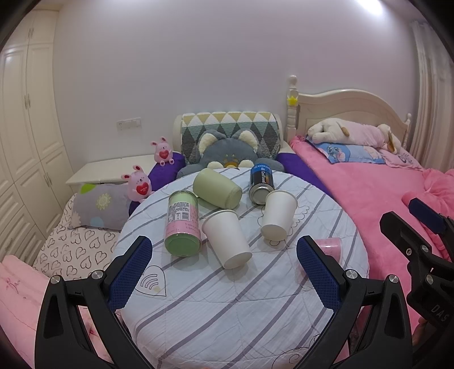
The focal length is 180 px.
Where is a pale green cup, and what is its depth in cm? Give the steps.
Location: (217, 190)
Endpoints: (195, 177), (239, 202)
Apparent span = √((239 − 195)² + (202 − 177)²) = 51 px
Physical span ≈ 11.8 cm
Depth = focal length × physical span / apparent span = 180 × 11.8 / 51 = 41.6 cm
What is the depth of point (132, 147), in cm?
131.7
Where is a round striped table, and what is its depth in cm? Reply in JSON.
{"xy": [227, 306], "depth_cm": 21.2}
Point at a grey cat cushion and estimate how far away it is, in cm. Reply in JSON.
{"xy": [227, 150], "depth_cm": 97.6}
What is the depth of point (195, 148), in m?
1.057
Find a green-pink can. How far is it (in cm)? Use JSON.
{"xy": [182, 224], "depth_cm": 28.2}
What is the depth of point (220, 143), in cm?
98.6
